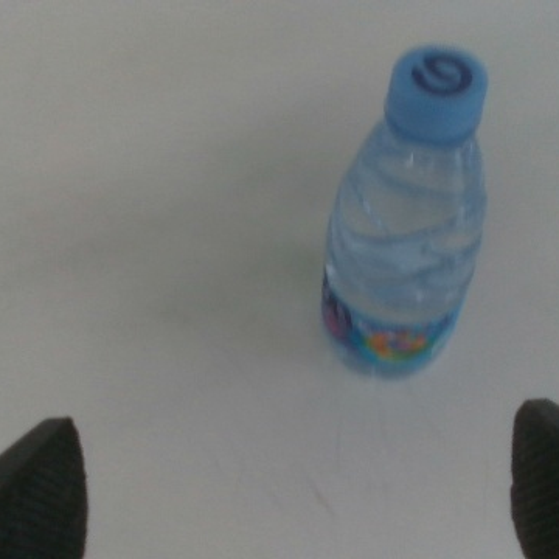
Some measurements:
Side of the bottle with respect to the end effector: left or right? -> right
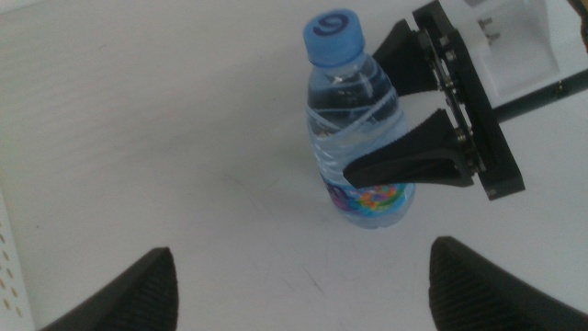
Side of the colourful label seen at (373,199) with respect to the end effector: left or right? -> right
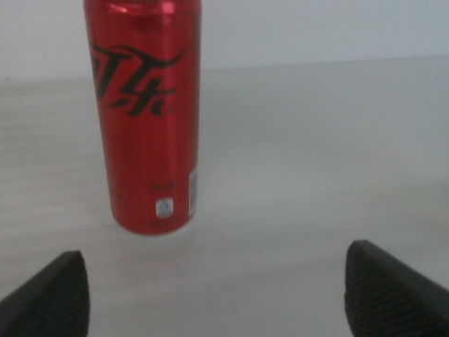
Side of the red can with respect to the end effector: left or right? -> left
